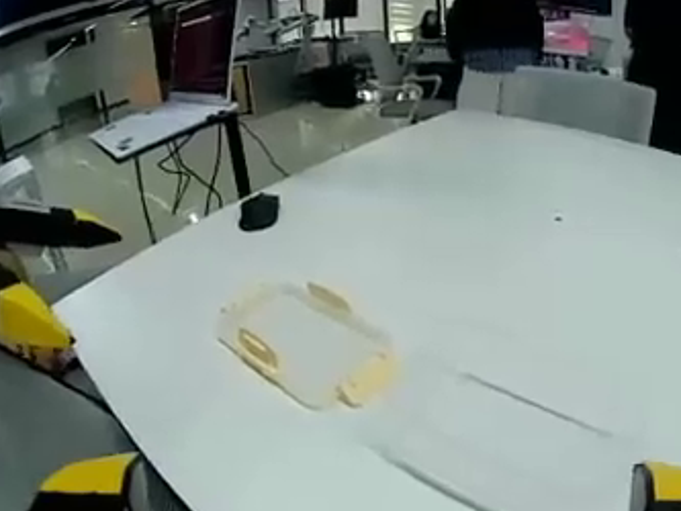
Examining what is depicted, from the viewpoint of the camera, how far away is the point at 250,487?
11.33 inches

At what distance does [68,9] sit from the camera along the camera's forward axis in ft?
14.456

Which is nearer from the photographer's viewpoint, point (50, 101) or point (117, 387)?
point (117, 387)

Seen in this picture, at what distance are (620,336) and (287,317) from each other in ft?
1.162

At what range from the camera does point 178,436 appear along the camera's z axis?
0.334 meters

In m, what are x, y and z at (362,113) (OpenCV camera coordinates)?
(0.226, -1.542, 4.504)

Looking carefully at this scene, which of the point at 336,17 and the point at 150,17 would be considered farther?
the point at 150,17

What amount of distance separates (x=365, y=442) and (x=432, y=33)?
5.341m

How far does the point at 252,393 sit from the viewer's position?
14.66 inches

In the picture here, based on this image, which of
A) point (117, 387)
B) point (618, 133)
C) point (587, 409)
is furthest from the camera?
point (618, 133)

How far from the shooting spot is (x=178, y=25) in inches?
36.72

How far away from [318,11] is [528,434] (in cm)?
633.7

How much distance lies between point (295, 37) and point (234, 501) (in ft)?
19.078

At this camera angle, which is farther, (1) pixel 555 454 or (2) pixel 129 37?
(2) pixel 129 37

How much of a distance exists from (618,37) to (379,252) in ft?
15.142

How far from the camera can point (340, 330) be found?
1.432 feet

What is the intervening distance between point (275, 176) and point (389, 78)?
110.1 cm

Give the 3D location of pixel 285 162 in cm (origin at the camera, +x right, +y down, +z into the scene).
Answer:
(-43.7, -72.2, 330.1)

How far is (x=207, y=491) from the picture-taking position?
28.5cm

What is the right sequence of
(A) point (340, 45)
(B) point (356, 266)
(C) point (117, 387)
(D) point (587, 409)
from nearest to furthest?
(D) point (587, 409)
(C) point (117, 387)
(B) point (356, 266)
(A) point (340, 45)

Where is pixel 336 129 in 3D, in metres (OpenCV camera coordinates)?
(-0.052, -1.211, 4.045)

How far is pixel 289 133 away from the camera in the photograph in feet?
13.362

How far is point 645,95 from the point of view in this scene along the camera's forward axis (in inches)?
34.94
